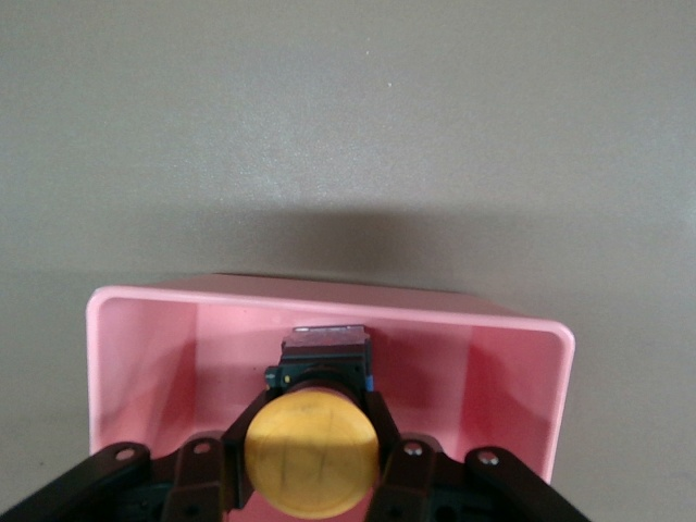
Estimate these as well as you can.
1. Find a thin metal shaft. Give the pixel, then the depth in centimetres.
no thin metal shaft visible
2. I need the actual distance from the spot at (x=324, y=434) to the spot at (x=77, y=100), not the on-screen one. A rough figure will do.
about 17 cm
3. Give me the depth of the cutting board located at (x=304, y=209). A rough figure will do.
can't see any cutting board
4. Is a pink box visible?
yes
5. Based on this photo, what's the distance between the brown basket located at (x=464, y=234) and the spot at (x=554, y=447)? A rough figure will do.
no brown basket in this image
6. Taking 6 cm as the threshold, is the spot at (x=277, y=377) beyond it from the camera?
yes
